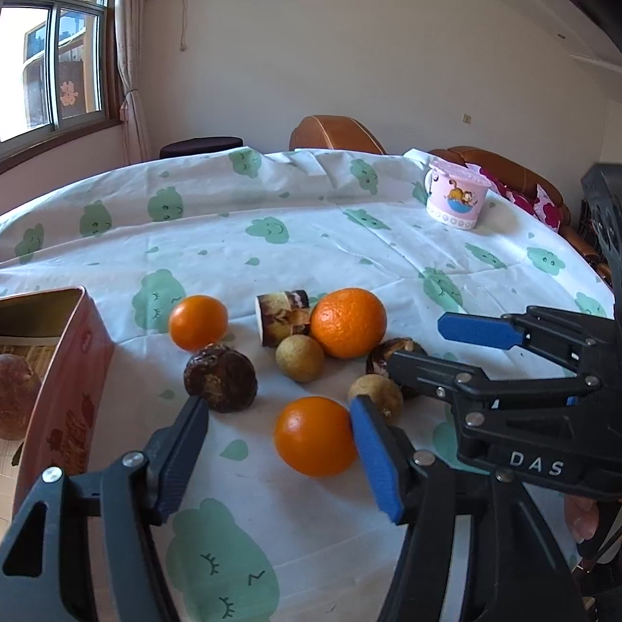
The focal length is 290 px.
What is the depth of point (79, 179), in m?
1.278
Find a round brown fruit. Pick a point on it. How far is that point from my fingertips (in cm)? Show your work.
Where the fingertips would meet: at (277, 403), depth ≈ 13.1 cm
Round brown fruit: at (300, 357), depth ≈ 15.4 cm
Forward = object depth − fingertip depth = 15.4 − 13.1 = 2.3 cm
Right of the fingertips ≈ 1.2 cm
Down from the fingertips ≈ -1.9 cm
Distance = √(forward² + right² + down²) = √(2.3² + 1.2² + (-1.9)²) = 3.2 cm
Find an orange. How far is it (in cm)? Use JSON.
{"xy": [314, 441], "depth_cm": 11.1}
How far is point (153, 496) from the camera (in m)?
0.060
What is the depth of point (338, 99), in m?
1.785
